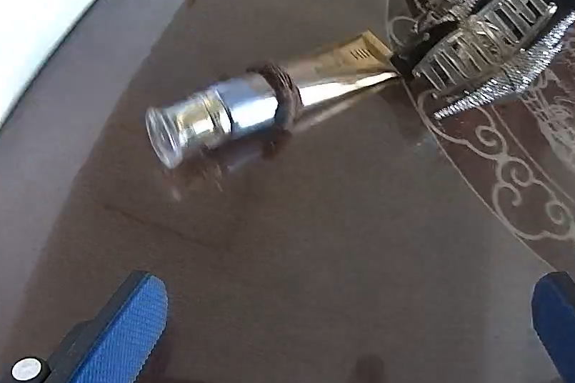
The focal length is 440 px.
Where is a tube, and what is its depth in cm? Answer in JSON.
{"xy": [227, 110], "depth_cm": 15.8}
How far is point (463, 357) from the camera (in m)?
0.148
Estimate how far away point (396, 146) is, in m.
0.195
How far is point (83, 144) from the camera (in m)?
0.146
